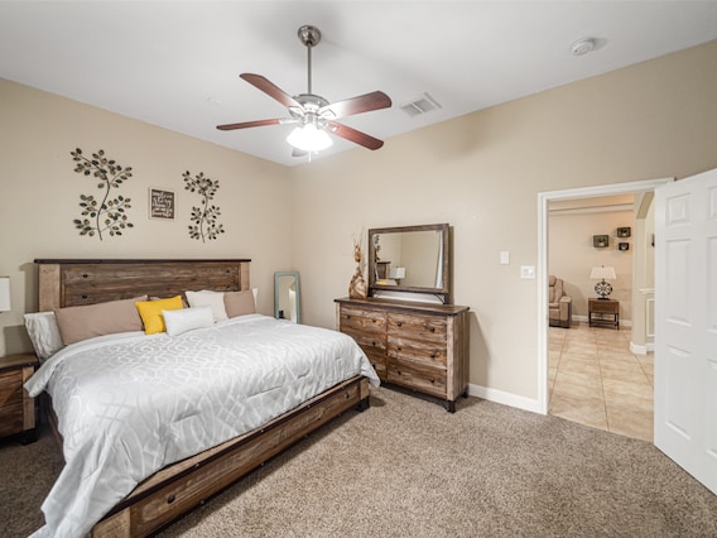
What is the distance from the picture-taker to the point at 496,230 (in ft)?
10.8

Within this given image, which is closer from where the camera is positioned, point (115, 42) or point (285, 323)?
point (115, 42)

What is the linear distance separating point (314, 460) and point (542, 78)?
3651 millimetres

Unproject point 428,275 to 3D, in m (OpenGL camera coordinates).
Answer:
(0.81, -0.08, -3.70)

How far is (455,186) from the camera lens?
3.54 m

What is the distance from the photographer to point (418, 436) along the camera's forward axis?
8.66 feet

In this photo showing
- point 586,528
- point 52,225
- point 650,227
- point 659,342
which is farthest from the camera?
point 650,227

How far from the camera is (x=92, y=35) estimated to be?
2151 mm

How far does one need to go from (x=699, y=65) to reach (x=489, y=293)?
7.56ft

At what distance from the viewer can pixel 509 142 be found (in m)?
3.20

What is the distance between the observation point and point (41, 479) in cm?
204

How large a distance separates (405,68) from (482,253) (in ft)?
6.25

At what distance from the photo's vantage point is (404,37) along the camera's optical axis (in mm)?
2220

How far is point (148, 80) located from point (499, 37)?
9.31 ft

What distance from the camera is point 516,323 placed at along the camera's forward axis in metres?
3.17

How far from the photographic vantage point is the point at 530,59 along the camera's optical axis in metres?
2.52

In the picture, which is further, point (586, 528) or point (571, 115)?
point (571, 115)

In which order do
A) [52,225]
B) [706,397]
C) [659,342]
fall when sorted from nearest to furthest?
[706,397] < [659,342] < [52,225]

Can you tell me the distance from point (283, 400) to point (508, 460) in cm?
169

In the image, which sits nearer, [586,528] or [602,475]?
[586,528]

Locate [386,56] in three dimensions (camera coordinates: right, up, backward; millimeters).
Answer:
(214, 1630, -2425)

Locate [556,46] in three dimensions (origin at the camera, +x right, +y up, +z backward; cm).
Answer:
(146, 164, -236)

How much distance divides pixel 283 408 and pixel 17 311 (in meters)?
2.61
